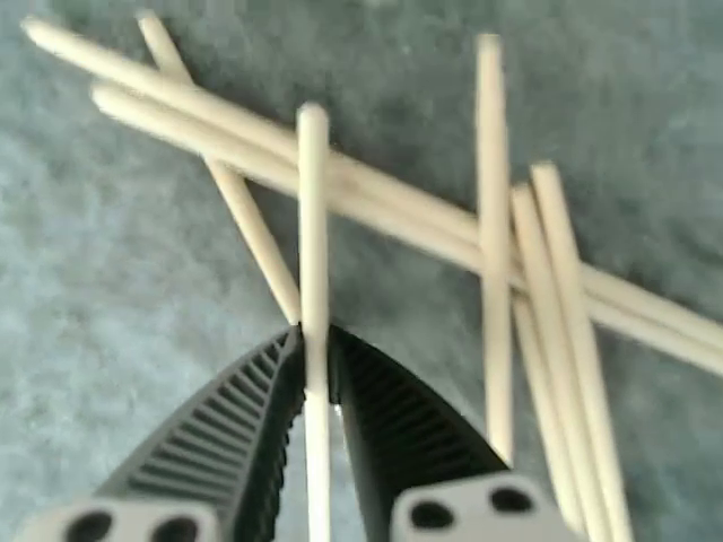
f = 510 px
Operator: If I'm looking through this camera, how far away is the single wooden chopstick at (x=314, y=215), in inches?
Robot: Roughly 4.5in.
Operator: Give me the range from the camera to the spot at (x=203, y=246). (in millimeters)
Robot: Maybe 126mm.
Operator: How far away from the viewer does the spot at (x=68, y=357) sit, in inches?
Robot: 5.5in, roughly.
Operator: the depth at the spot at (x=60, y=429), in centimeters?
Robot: Close to 14.8cm.
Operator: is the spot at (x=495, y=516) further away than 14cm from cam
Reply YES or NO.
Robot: NO
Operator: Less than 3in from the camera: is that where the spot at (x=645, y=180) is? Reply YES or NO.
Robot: NO
